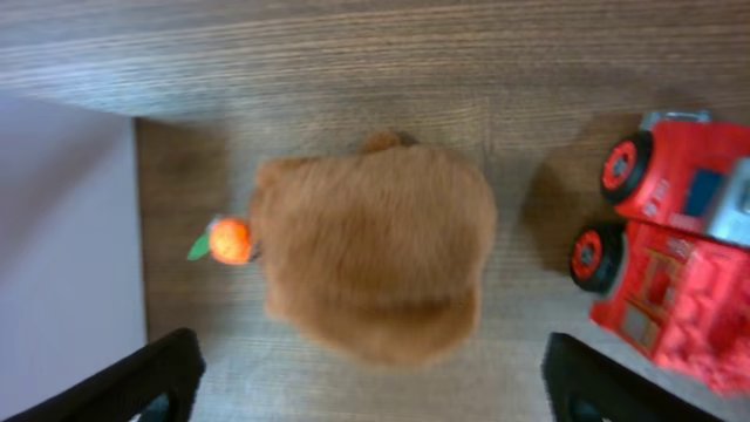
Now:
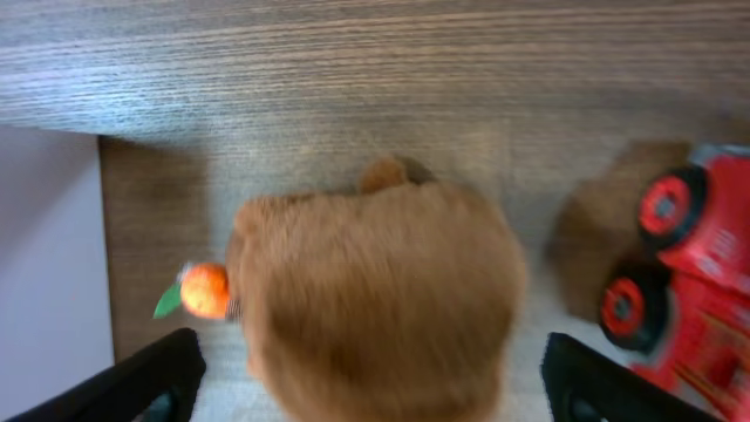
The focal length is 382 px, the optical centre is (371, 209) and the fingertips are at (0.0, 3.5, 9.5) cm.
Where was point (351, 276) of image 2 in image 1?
[352, 208]
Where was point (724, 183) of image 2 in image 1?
[664, 142]
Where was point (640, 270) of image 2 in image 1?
[602, 224]
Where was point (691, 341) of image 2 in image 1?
[638, 273]
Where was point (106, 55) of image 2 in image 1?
[140, 48]
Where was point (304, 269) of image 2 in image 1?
[314, 209]
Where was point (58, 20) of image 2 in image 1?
[98, 18]
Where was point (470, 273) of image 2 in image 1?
[448, 204]
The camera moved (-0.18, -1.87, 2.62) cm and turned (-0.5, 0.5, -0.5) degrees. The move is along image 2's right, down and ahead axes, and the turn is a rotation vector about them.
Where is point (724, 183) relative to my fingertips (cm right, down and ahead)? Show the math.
Same point in image 1: (664, 142)
Lens distortion: small
Without the rotation = (664, 142) rotated by (0.5, -0.5, 0.5) degrees = (660, 142)
Shift in x = 660 - 724 = -64 px
Pixels from centre = 660 - 371 = 289 px
Depth = (focal length * move right - pixels from centre * move ahead) / shift = (382 * (-0.18) - 289 * 2.62) / (-64) = (-68.76 - 757.18) / (-64) = -825.94 / (-64) = 12.9 cm
Right of the camera ~ 12.1 cm
Down from the camera ~ -0.9 cm
From the fingertips = (right, down, depth) - fingertips = (12.1, -0.9, 12.9) - (0.0, 3.5, 9.5) = (12.1, -4.4, 3.4) cm
Between the fingers? no
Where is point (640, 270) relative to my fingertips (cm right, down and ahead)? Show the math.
Same point in image 1: (602, 224)
Lens distortion: small
Without the rotation = (602, 224) rotated by (0.5, -0.5, 0.5) degrees = (597, 223)
Shift in y = 223 - 270 = -47 px
Pixels from centre = 223 - 209 = 14 px
Depth = (focal length * move down - pixels from centre * move ahead) / shift = (382 * (-1.87) - 14 * 2.62) / (-47) = (-714.34 - 36.68) / (-47) = -751.02 / (-47) = 16.0 cm
Right of the camera = (x - centre x) * depth / focal length = (640 - 371) * 16.0 / 382 = 11.3 cm
Down from the camera = (y - centre y) * depth / focal length = (270 - 209) * 16.0 / 382 = 2.6 cm
From the fingertips = (right, down, depth) - fingertips = (11.3, 2.6, 16.0) - (0.0, 3.5, 9.5) = (11.3, -0.9, 6.5) cm
Between the fingers? no
